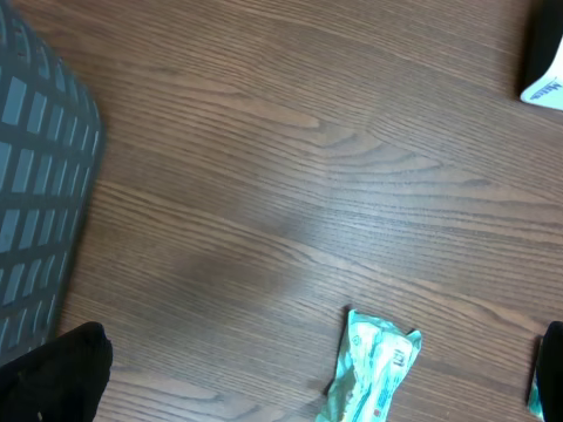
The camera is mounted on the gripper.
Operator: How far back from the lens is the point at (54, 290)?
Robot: 0.320 metres
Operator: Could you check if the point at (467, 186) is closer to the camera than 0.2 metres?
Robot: No
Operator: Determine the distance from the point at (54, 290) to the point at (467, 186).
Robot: 0.391 metres
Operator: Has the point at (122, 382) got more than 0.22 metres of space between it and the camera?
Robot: Yes
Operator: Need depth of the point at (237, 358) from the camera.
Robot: 0.370 metres
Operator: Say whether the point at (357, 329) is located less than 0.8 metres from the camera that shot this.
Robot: Yes
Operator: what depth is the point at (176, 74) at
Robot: 0.375 metres
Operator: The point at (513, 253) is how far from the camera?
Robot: 0.379 metres
